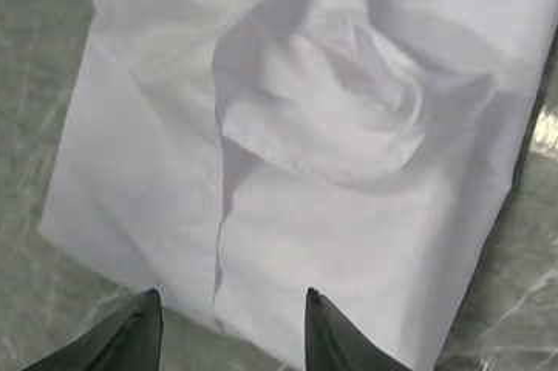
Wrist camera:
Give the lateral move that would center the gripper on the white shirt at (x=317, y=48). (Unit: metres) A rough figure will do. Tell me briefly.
About 0.03 meters right.
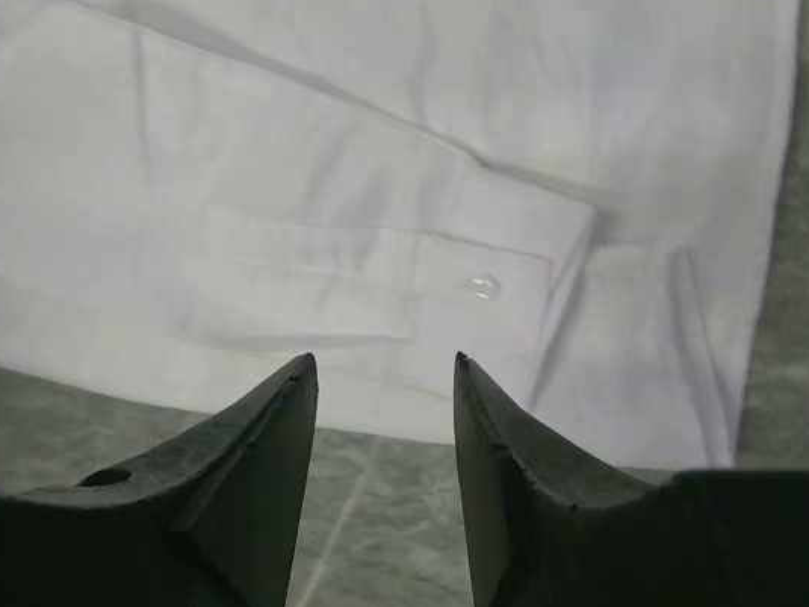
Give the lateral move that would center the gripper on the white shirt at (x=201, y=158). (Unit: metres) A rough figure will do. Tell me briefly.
About 0.10 meters left.
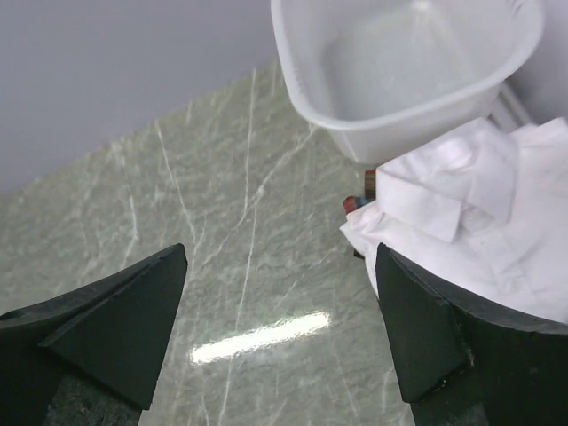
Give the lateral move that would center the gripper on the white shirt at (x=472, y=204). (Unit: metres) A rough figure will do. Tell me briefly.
About 0.21 meters right.
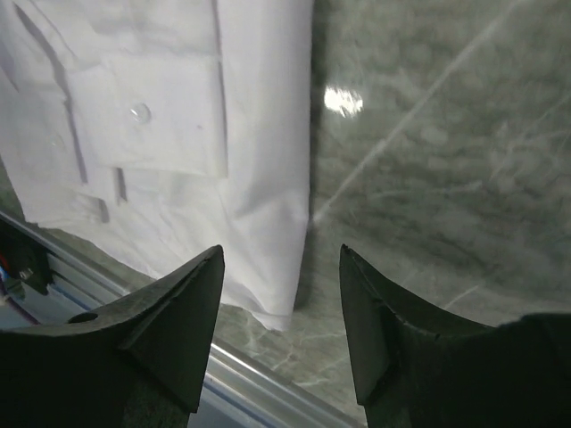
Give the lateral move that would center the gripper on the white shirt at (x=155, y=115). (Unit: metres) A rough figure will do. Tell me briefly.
About 0.07 meters left.
